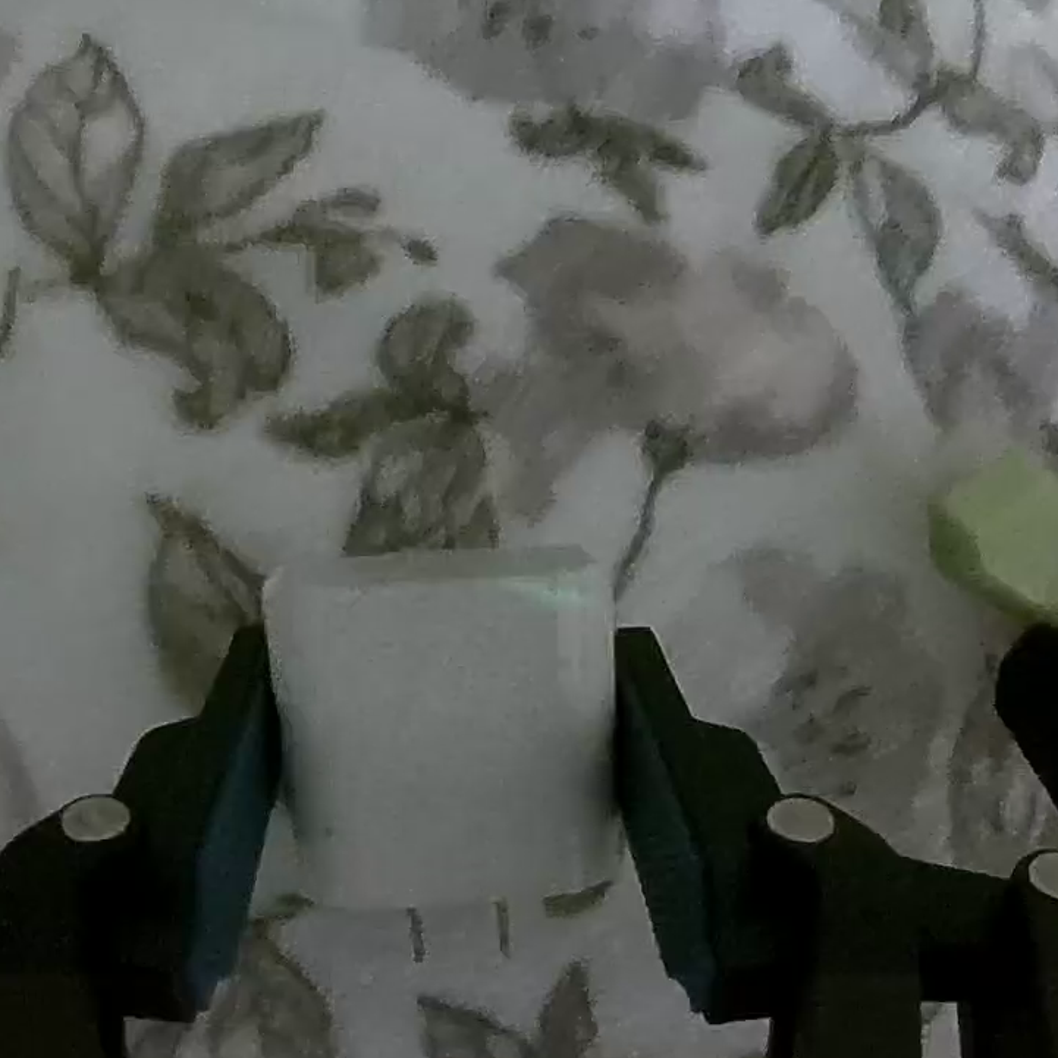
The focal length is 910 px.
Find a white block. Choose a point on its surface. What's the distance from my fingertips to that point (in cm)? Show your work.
Where the fingertips would meet: pixel (435, 657), depth: about 13.1 cm
White block: pixel (443, 687), depth: about 9.8 cm
Forward = object depth - fingertip depth = 9.8 - 13.1 = -3.3 cm
Right of the fingertips: about 0.1 cm
Down from the fingertips: about -0.5 cm
Total distance = sqrt(forward^2 + right^2 + down^2) = sqrt((-3.3)^2 + 0.1^2 + (-0.5)^2) = 3.3 cm
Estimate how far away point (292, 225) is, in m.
0.146
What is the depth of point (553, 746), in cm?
9.9
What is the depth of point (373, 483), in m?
0.139
